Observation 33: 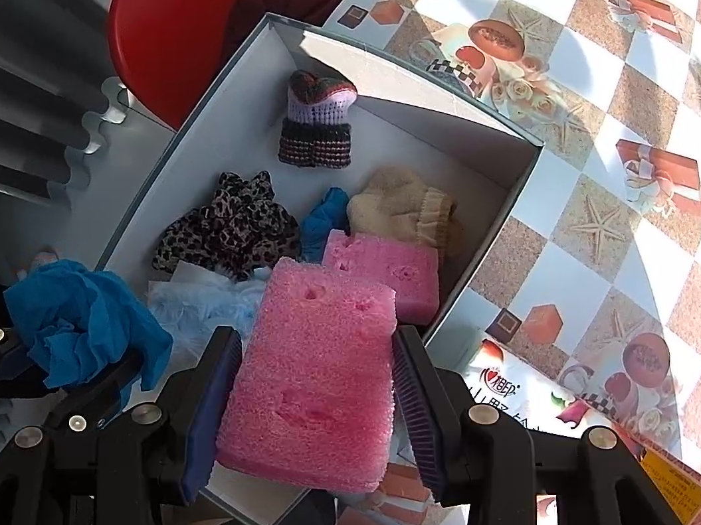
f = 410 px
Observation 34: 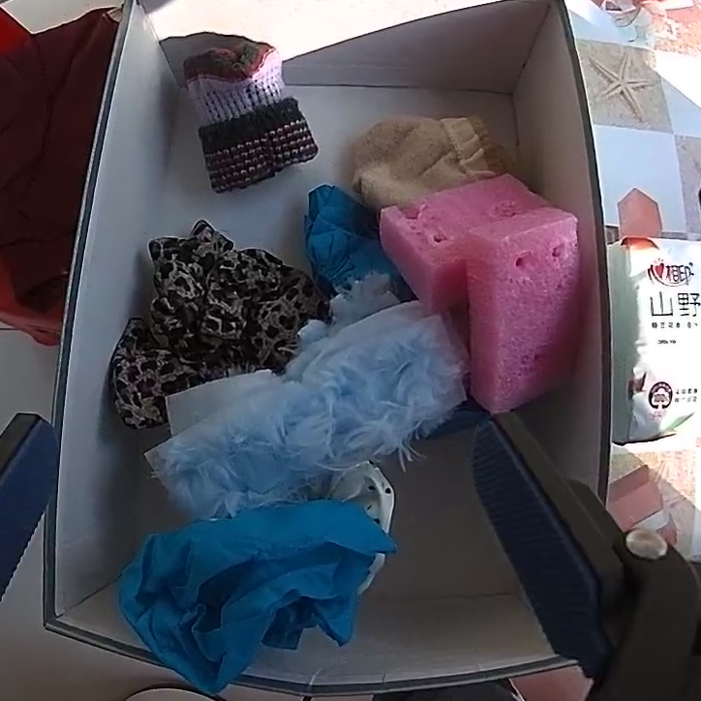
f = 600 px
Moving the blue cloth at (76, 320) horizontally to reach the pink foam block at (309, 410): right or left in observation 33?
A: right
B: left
A
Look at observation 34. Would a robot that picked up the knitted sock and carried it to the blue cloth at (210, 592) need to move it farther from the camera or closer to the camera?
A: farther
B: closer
B
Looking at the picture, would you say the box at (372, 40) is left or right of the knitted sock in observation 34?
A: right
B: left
A
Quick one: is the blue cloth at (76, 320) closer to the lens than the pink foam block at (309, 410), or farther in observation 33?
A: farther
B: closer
A
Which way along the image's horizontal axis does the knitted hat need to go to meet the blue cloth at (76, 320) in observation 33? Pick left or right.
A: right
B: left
B
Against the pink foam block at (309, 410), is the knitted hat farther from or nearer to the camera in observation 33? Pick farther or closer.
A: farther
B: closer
A
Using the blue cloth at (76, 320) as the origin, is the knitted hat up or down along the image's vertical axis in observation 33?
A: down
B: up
B
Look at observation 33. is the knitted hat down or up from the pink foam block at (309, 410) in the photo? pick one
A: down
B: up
B
